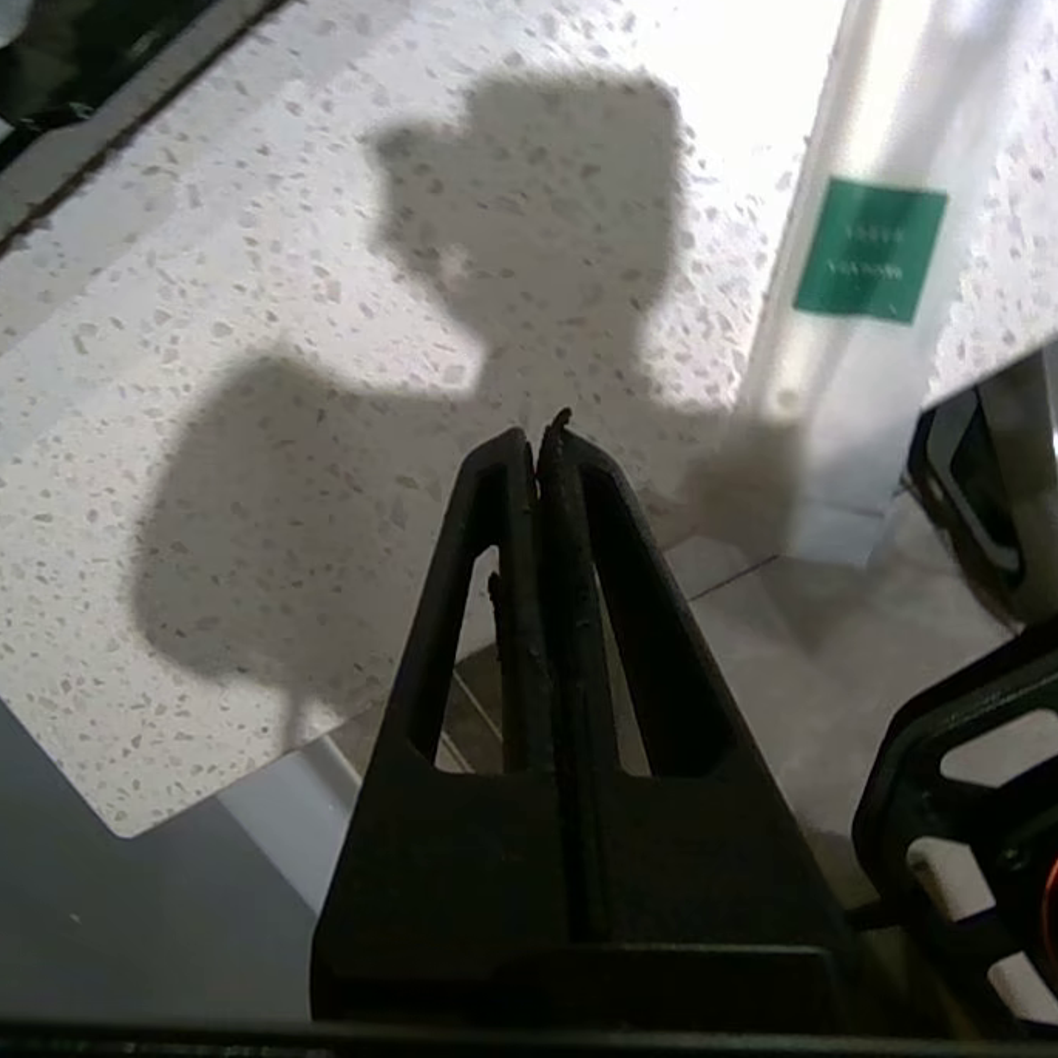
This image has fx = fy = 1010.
Let's figure out how wide the green square label is. In cm, please. Leave out the unit. 2.7
depth of the green square label
In cm, please. Leave out the unit. 21.3
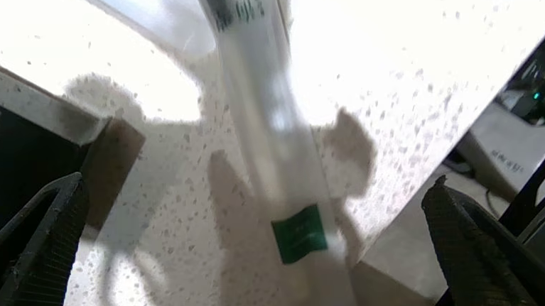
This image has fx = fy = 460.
depth of the green square label
In cm, please. Leave out the unit. 25.0
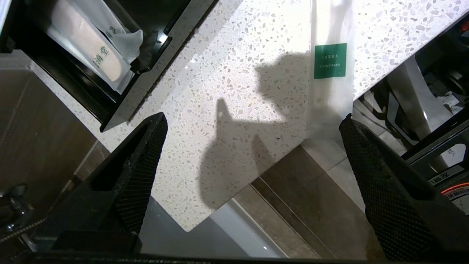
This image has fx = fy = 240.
depth of the green label
In cm, please. Leave out the unit. 20.7
